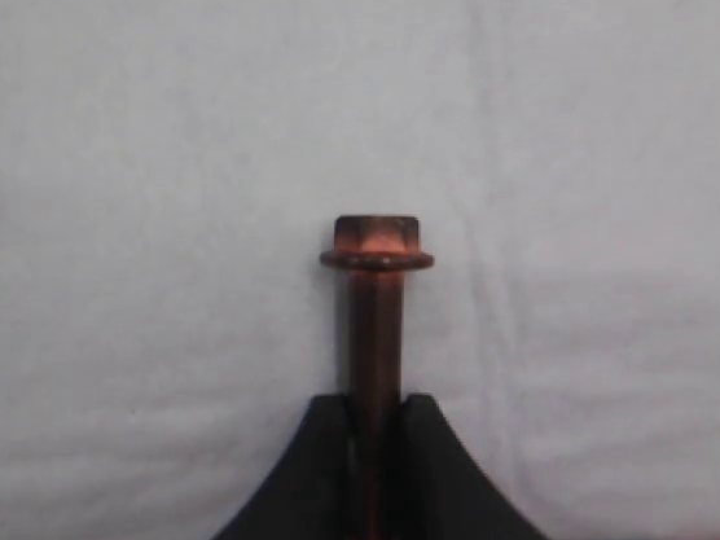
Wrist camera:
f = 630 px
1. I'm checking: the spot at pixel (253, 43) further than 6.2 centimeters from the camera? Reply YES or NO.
YES
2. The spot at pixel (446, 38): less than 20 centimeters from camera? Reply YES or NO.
YES
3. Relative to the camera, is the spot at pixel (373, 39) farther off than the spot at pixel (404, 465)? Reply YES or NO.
YES
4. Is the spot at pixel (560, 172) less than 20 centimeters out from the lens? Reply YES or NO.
YES
